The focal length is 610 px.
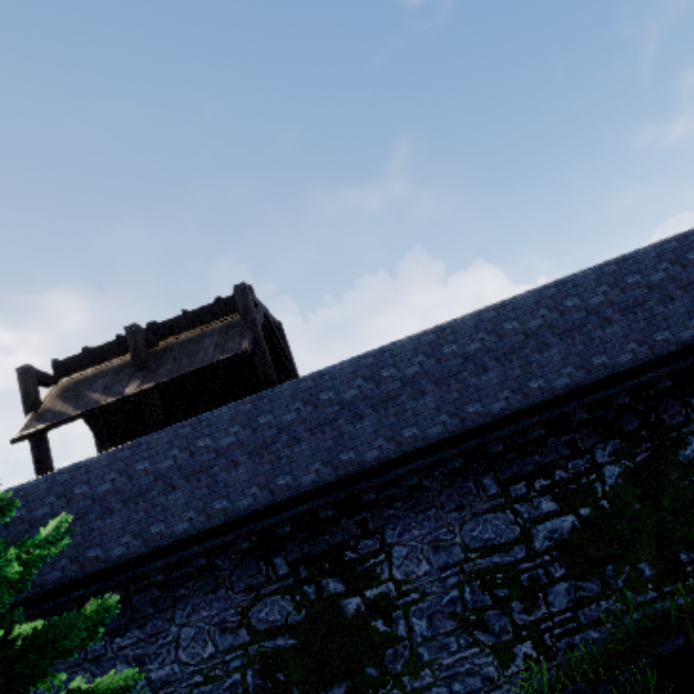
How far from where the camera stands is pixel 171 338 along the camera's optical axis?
17.7 m

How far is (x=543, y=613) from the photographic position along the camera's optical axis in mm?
11996

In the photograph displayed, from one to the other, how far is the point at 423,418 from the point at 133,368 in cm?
802

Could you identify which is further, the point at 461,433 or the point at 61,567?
the point at 61,567

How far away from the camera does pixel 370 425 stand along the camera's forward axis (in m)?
13.6

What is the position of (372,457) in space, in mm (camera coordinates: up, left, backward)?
(-2496, -604, -13349)

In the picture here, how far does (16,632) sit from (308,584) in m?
6.11

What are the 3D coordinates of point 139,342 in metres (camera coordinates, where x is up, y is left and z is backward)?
(0.04, 5.23, -16.53)

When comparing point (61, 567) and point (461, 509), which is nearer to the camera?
point (461, 509)

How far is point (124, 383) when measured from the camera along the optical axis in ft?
52.4

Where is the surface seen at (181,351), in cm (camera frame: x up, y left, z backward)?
(-20, 421, -1655)

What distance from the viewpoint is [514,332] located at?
13.5 metres

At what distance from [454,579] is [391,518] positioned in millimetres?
1894

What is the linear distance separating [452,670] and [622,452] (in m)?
5.94

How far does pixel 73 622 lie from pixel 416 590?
747 centimetres

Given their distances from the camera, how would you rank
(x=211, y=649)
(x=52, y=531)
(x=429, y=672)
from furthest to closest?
(x=211, y=649)
(x=429, y=672)
(x=52, y=531)

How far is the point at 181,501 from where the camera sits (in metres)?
14.0

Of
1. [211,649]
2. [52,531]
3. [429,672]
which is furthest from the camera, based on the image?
[211,649]

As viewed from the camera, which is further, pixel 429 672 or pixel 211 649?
pixel 211 649

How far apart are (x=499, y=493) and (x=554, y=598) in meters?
2.45

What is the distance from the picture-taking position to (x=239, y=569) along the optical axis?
1373 cm

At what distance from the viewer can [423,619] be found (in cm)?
1251

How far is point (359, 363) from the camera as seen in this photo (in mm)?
14115
